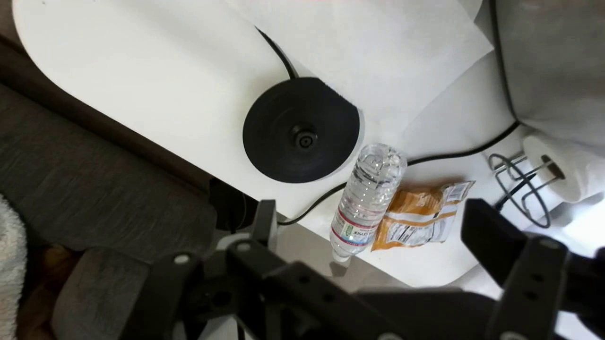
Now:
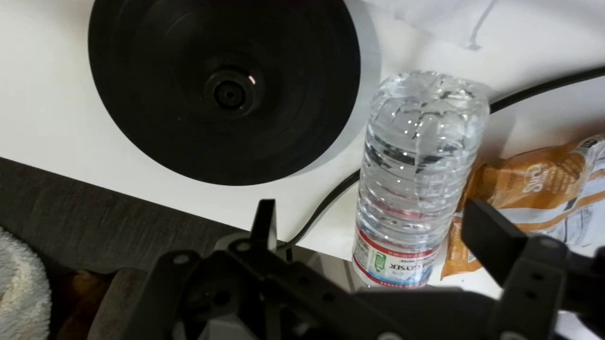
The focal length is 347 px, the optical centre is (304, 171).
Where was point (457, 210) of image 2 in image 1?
[386, 211]
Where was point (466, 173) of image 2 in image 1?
[394, 190]
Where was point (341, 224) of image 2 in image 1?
[323, 214]
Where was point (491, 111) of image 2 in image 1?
[407, 165]
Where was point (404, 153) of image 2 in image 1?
[373, 177]
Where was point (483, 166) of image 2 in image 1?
[400, 190]
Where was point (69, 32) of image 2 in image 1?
[237, 99]
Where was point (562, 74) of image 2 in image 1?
[437, 154]
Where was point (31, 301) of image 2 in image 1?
[10, 266]
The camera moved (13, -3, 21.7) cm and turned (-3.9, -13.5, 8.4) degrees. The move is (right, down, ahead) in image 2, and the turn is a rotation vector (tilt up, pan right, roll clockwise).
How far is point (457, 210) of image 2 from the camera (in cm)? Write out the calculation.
Same point in image 1: (386, 211)
Lens distortion: small
Corrected for the turn = (386, 211) rotated by (3.9, 13.5, -8.4) degrees = (482, 170)
Disparity in y = 170 − 210 = -40 px
Pixels from centre = 170 − 171 = -1 px
Depth = (focal length × move down − pixels from centre × move ahead) / disparity = (347 × (-3) − (-1) × 21.7) / (-40) = (-1041 − (-21.7)) / (-40) = -1019.3 / (-40) = 25.5 cm
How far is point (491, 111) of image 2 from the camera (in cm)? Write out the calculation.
Same point in image 1: (407, 165)
Lens distortion: small
Corrected for the turn = (407, 165) rotated by (3.9, 13.5, -8.4) degrees = (501, 116)
Disparity in x = 501 − 491 = 10 px
Pixels from centre = 501 − 304 = 197 px
Depth = (focal length × move right − pixels from centre × move ahead) / disparity = (347 × 13 − 197 × 21.7) / 10 = (4511 − 4274.9) / 10 = 236.1 / 10 = 23.6 cm
